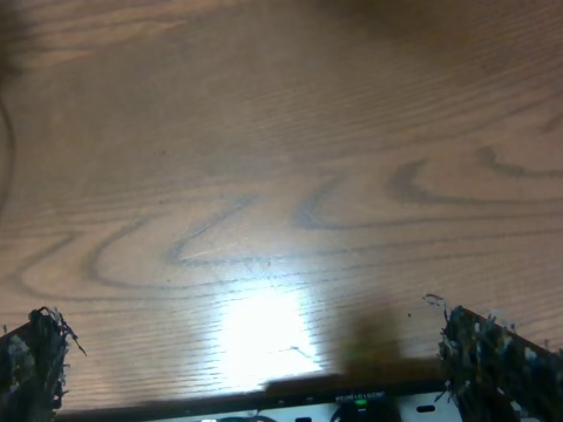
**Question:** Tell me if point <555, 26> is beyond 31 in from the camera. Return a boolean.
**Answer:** False

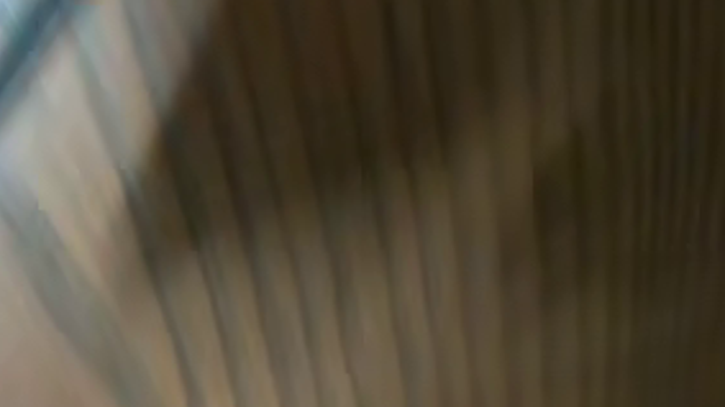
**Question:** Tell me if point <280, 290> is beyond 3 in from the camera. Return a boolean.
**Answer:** True

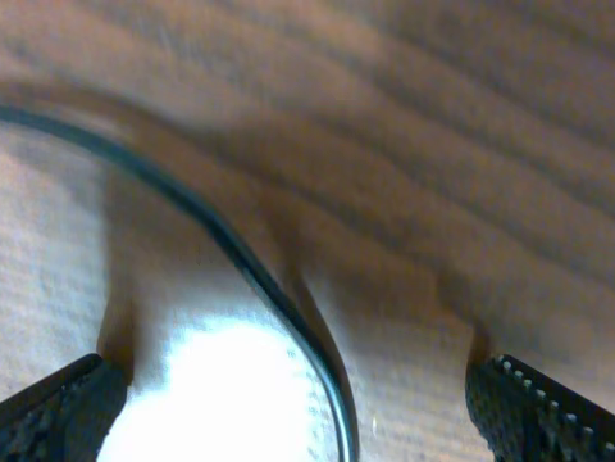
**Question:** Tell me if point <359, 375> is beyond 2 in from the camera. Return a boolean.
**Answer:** True

